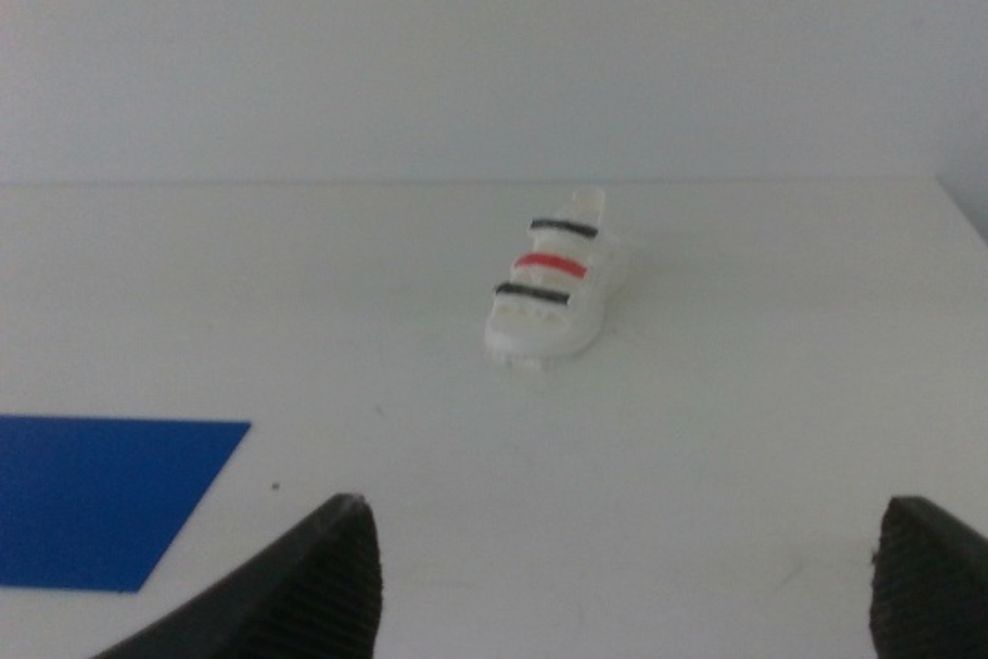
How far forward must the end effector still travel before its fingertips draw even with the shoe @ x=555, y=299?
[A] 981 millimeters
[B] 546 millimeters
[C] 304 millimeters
[C]

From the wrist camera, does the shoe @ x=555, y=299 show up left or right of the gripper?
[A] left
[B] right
[A]

